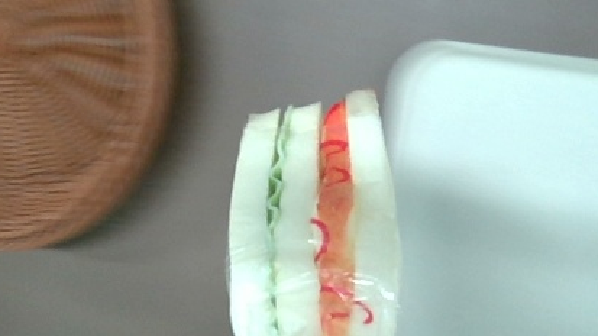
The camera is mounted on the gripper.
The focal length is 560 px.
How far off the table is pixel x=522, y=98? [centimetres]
Its height is 0.0cm.

